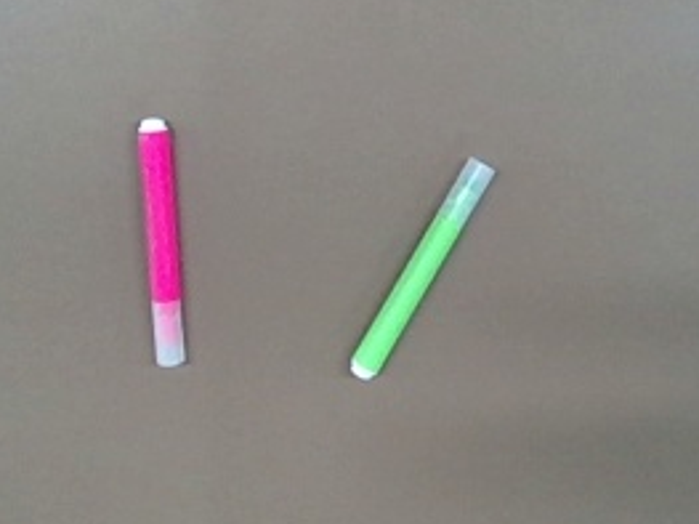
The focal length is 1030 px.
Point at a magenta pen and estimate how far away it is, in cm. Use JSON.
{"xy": [160, 243], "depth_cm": 54.8}
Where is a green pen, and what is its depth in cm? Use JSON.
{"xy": [426, 269], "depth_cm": 54.8}
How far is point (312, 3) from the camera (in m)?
0.54
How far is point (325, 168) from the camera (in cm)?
55.0
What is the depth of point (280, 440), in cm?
57.7
